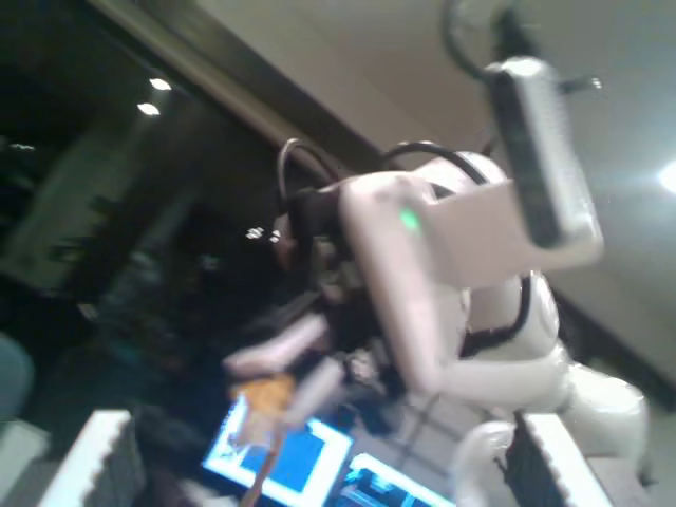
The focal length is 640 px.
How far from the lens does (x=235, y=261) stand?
290.5 centimetres

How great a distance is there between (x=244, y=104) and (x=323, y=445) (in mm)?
1294

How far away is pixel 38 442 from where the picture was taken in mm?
2216

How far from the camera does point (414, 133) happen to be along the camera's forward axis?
98.41 inches

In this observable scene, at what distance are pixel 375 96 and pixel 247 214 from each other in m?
0.832

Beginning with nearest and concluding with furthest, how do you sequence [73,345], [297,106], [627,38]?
[627,38] < [297,106] < [73,345]

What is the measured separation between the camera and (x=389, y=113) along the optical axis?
2.456 meters

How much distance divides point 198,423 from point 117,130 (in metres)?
1.286

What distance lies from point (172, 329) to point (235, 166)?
0.764m

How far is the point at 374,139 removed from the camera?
2400mm

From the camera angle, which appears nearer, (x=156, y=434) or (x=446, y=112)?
(x=446, y=112)

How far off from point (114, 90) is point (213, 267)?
0.848 m

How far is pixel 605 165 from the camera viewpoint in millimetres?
2412

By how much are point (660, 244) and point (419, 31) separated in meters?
1.420

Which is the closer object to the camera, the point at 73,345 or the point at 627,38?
the point at 627,38

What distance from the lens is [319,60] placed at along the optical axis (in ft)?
7.675

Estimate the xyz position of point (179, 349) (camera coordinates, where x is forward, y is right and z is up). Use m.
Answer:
(2.808, -0.696, -0.394)

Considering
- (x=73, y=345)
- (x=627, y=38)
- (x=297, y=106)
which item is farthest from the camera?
(x=73, y=345)

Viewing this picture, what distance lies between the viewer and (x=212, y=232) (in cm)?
286.7

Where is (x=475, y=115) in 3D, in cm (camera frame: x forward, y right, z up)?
(235.9, 49.8, 52.1)

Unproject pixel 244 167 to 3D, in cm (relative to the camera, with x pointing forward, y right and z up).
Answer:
(287.8, -42.3, 40.6)

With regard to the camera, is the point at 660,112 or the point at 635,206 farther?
the point at 635,206

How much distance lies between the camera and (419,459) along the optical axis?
307.8cm
